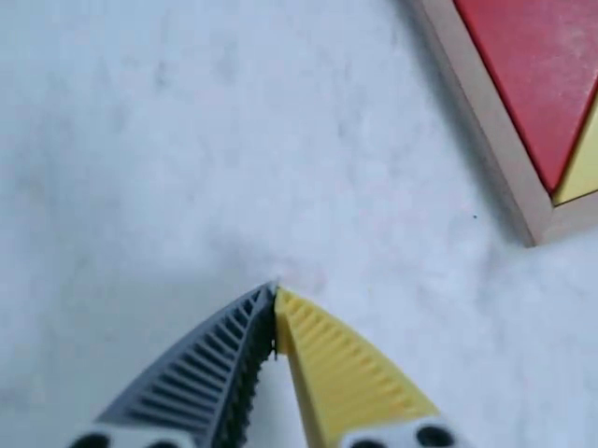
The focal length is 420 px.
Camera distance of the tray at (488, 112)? 5.3 inches.
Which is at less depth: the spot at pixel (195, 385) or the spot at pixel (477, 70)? The spot at pixel (195, 385).
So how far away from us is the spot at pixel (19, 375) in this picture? 5.7 inches.
